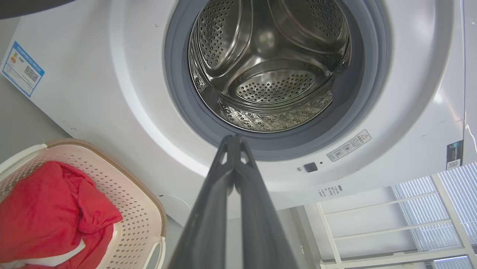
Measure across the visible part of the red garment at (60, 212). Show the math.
Physical span ≈ 16.5 cm
Edge pixels: (56, 255), (66, 164)
Span in pixels = √((66 - 56)² + (255 - 164)²) = 92 px
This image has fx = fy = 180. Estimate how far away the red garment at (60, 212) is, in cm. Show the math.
Distance from the camera = focal length × physical span / span in pixels = 180 × 16.5 / 92 = 32.3 cm
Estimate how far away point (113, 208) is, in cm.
39.6
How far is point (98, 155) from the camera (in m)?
0.36
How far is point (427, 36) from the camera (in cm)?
22.6
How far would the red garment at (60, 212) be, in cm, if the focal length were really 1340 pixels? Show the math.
Distance from the camera = focal length × physical span / span in pixels = 1340 × 16.5 / 92 = 240.3 cm
